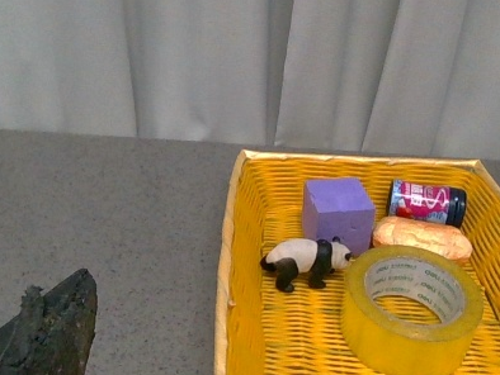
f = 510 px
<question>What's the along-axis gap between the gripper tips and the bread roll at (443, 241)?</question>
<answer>~12.4 inches</answer>
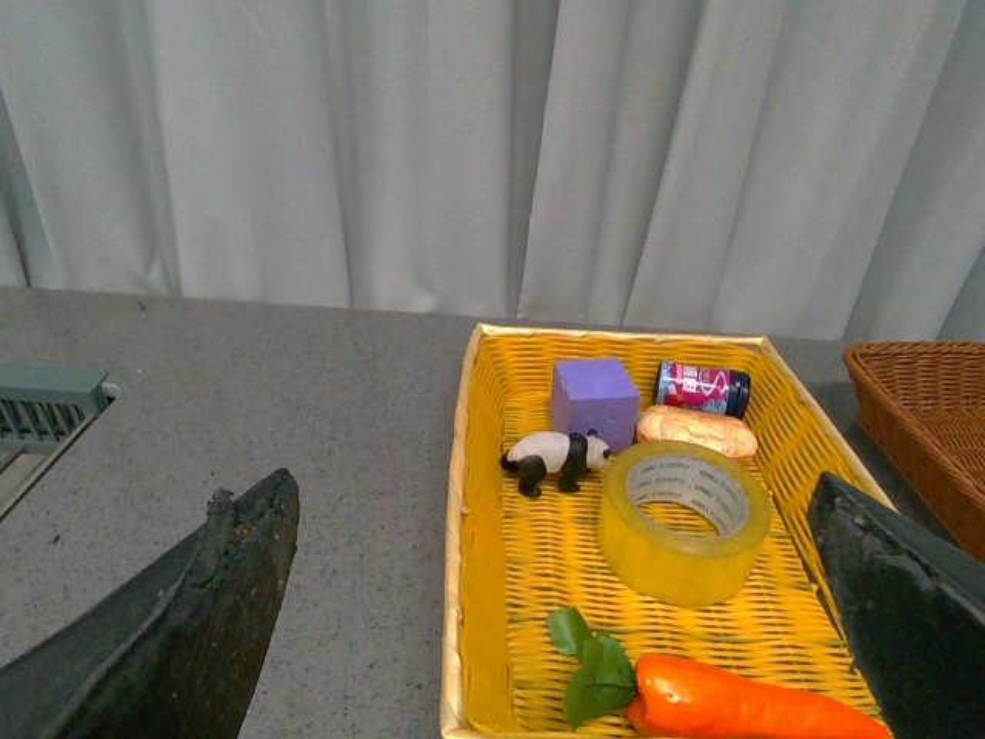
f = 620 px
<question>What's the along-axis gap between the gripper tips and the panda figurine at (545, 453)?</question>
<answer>~11.6 inches</answer>
